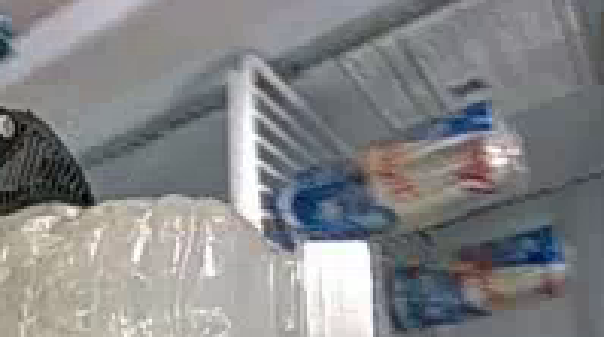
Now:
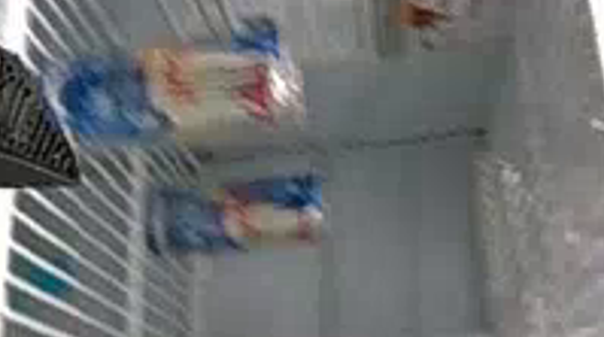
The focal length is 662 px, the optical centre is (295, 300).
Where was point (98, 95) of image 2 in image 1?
[326, 205]
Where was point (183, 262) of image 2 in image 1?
[428, 335]
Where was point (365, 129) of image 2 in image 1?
[602, 159]
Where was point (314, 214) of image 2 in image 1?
[558, 267]
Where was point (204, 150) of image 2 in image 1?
[433, 225]
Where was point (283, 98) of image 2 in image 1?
[504, 167]
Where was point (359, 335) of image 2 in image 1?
out of view
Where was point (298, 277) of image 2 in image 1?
[553, 328]
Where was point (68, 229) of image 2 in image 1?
hidden
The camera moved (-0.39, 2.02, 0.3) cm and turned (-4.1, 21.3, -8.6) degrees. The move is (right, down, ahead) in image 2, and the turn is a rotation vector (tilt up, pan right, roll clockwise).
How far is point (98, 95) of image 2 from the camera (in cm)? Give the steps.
Same point in image 1: (326, 205)
Lens distortion: small
Corrected for the turn = (326, 205) rotated by (4.1, -21.3, 8.6) degrees = (91, 136)
Parallax in y = 136 − 95 = 41 px
Pixels from centre = 136 − 300 = -164 px
Depth = (focal length × move down − pixels from centre × move ahead) / parallax = (662 × 2.02 − (-164) × 0.3) / 41 = (1337.24 − (-49.2)) / 41 = 1386.44 / 41 = 33.8 cm
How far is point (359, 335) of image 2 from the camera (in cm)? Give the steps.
Same point in image 1: out of view, so can't triangulate
Depth ≈ 61.7 cm
